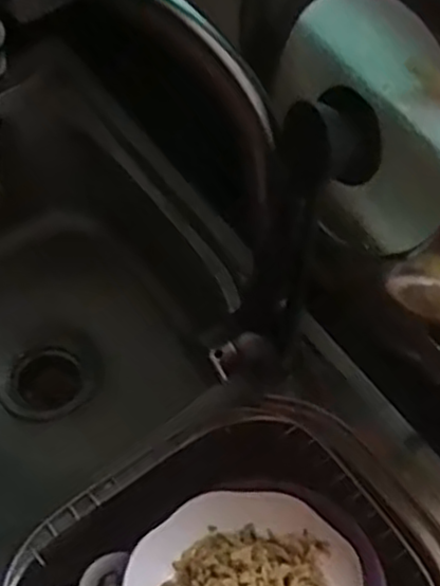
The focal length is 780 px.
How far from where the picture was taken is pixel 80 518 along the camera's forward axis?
0.63 m

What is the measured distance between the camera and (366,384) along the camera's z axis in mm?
659

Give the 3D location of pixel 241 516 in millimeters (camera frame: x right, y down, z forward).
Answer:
(18, 188, 644)

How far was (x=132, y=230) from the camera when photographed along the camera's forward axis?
978 mm

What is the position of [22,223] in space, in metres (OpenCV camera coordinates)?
(-0.223, -0.076, 0.950)

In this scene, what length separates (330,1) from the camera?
448mm

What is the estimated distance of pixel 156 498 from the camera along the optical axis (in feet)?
2.17

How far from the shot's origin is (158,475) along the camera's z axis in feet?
2.15

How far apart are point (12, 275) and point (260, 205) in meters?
0.56

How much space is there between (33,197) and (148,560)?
473mm

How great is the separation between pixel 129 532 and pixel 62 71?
45.7cm

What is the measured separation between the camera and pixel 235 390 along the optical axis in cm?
65.9

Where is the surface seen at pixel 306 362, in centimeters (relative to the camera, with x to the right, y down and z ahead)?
(7.3, 5.9, 65.5)

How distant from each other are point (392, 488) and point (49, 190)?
1.718 ft

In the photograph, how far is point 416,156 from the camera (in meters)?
0.42

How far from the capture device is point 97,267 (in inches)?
39.44
